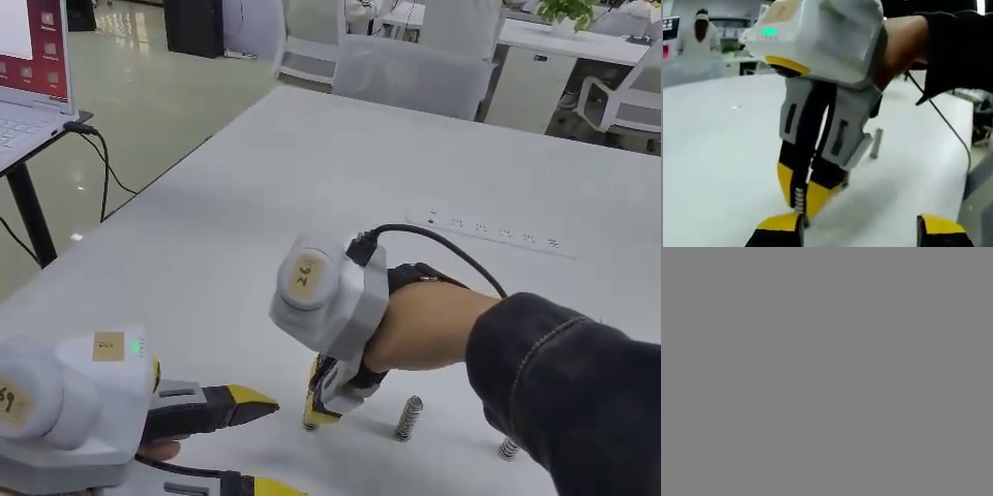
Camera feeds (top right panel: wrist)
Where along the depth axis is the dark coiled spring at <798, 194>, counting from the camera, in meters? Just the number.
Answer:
0.165
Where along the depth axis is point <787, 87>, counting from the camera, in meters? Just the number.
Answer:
0.160
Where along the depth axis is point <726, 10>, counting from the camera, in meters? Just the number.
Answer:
3.359
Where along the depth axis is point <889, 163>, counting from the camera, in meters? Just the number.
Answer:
0.323
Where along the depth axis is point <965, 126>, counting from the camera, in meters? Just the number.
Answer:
0.596
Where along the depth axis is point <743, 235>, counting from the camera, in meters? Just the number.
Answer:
0.157
